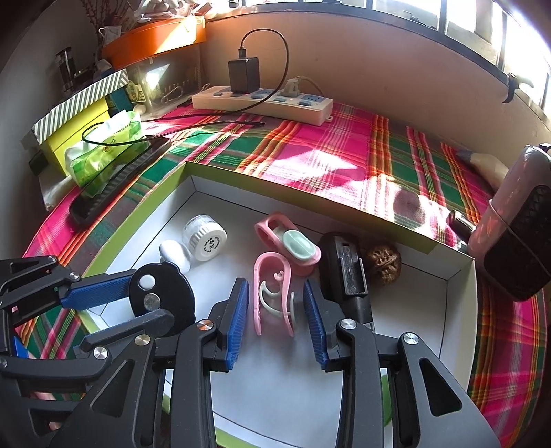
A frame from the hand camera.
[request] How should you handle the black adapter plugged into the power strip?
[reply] Avoid tugging its cord
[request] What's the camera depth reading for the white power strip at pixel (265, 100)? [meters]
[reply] 0.275
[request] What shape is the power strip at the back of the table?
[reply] Long and rectangular
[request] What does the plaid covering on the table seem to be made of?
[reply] It seems to be made of woven fabric.
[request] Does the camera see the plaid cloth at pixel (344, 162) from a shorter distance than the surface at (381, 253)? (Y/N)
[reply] N
